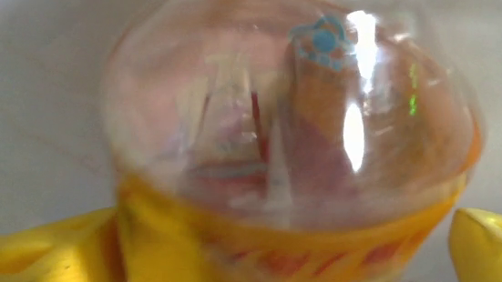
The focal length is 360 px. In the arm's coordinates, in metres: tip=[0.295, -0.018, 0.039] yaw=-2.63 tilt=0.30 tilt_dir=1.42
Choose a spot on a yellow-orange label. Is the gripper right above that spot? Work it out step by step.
Yellow-orange label: pixel (264, 266)
Spot straight below the gripper: (309, 153)
Gap right in the picture ≈ -0.002 m
Gap up in the picture ≈ 0.016 m (as if seen from straight overhead; perspective puts the point's pixel below the landing spot)
Picture right, in the arm's axes = (cos(yaw), sin(yaw)) = (cos(-2.63), sin(-2.63)) = (-0.872, -0.490)
Picture up, in the arm's axes = (-sin(yaw), cos(yaw)) = (0.490, -0.872)
Move = gap right × picture right + gap up × picture up = -0.002 × (-0.872, -0.490) + 0.016 × (0.490, -0.872) = (0.010, -0.013) m
New position = tip + move = (0.295, -0.018) + (0.010, -0.013) = (0.305, -0.031) m
Length of the move = √(0.010² + (-0.013)²) = 0.016 m
Lined up (within 0.02 m)? 0.016 < 0.02, so yes
